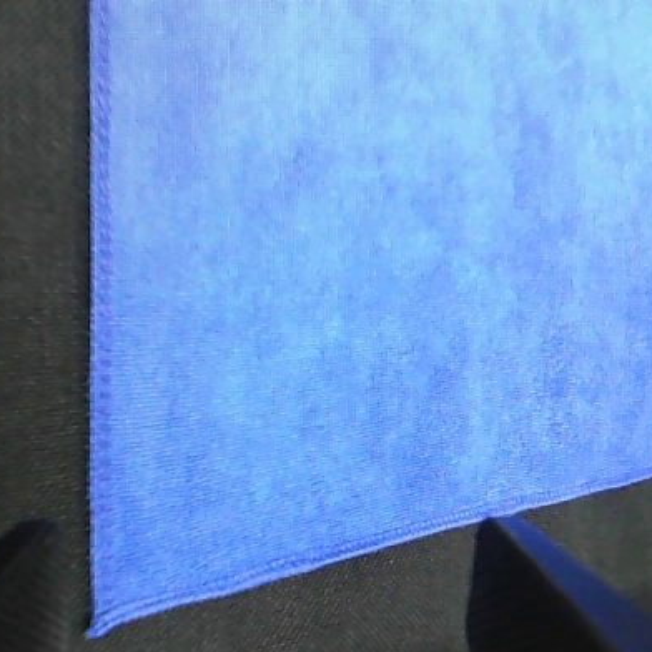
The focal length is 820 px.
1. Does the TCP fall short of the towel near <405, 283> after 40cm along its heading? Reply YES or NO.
NO.
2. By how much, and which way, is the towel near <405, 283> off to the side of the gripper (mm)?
Best guess: 49mm to the right.
